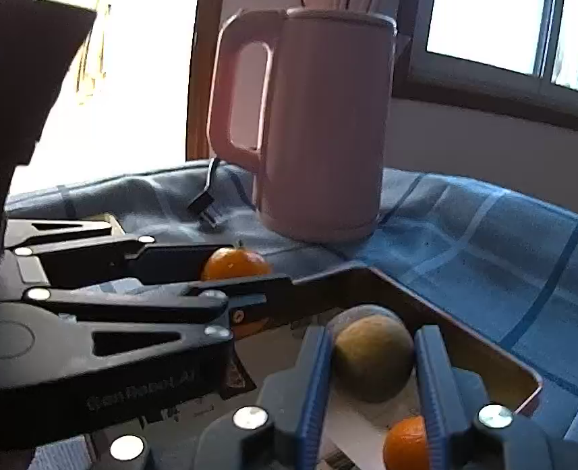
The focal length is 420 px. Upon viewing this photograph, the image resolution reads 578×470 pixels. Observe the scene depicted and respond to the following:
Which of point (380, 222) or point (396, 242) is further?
point (380, 222)

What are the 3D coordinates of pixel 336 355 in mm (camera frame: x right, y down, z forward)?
(13, 35, 115)

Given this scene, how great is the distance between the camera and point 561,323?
28.1cm

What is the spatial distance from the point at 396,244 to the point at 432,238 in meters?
0.039

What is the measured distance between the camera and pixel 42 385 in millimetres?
75

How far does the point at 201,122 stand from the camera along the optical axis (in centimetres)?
108.6

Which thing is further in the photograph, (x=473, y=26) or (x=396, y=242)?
(x=473, y=26)

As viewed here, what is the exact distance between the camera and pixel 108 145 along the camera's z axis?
1.409 metres

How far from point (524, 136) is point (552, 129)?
0.137 metres

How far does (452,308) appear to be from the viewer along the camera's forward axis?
1.007 ft

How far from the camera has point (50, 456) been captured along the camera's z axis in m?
0.160

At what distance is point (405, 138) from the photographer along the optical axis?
1168mm

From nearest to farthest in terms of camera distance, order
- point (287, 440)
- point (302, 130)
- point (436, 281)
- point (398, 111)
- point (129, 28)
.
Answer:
point (287, 440) → point (436, 281) → point (302, 130) → point (398, 111) → point (129, 28)

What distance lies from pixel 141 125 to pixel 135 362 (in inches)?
50.24

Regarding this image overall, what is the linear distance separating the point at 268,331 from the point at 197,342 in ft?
0.518

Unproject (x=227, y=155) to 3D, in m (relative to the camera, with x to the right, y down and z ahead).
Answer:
(-0.065, -0.081, 0.423)

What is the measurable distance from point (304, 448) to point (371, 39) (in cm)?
36.1

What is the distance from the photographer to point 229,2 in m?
0.950

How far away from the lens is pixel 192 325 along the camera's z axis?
11.7 centimetres

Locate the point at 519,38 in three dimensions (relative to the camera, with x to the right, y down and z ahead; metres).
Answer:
(0.783, -0.707, 1.172)

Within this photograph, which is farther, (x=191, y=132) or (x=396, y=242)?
(x=191, y=132)

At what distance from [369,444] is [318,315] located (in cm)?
10.3

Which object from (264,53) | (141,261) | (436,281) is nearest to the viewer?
(141,261)
